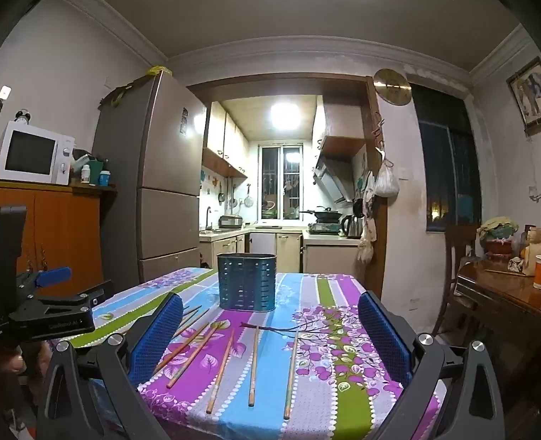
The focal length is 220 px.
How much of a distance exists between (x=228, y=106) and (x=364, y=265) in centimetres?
234.0

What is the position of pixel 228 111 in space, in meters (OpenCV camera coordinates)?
(-0.545, -1.421, 2.585)

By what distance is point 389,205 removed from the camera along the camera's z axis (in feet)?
4.560

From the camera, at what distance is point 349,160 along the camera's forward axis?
2332 mm

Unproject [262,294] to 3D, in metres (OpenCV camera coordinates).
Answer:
(-0.019, 0.183, 0.519)

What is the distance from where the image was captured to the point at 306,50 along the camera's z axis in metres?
1.466

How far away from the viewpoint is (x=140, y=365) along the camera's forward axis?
5.9 cm

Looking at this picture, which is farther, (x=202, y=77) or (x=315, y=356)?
(x=202, y=77)

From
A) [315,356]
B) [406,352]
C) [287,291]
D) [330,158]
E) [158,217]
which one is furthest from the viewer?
[330,158]

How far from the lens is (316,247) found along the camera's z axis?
1736 millimetres

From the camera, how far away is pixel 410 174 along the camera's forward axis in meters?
1.369

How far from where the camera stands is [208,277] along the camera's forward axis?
2.731ft

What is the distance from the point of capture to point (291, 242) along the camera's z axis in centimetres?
319.3

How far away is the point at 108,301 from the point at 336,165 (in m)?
2.369

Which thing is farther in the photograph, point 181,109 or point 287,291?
point 181,109

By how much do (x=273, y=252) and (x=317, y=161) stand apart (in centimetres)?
146.3

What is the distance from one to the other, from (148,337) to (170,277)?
0.839 meters

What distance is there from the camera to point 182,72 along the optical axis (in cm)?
161.2

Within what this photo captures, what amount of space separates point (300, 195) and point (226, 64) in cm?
257.5

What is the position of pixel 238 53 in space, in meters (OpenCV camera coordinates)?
(-0.284, -1.492, 1.518)

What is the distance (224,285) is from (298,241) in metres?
2.699

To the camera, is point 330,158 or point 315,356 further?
point 330,158

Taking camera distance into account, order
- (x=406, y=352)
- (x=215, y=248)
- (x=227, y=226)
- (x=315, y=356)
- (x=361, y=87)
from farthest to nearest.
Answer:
1. (x=227, y=226)
2. (x=215, y=248)
3. (x=361, y=87)
4. (x=315, y=356)
5. (x=406, y=352)
